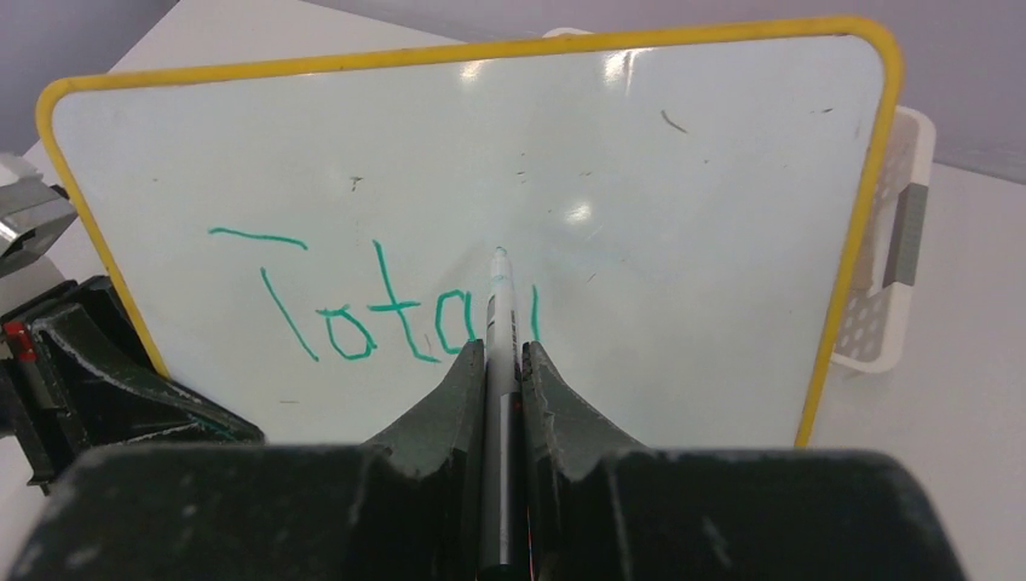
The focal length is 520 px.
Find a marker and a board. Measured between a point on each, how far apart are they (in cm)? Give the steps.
Marker: at (503, 477), depth ≈ 9.6 cm
Board: at (304, 190), depth ≈ 22.4 cm
Difference across the image ≈ 11.7 cm
Depth difference = 22.4 − 9.6 = 12.8 cm
Straight-line distance = √(difference across the image² + depth difference²) = √(11.7² + 12.8²) = 17.3 cm
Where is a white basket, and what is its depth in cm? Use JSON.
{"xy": [870, 335], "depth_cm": 31.4}
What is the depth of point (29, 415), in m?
0.254
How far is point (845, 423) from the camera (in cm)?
36.3
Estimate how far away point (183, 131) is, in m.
0.217
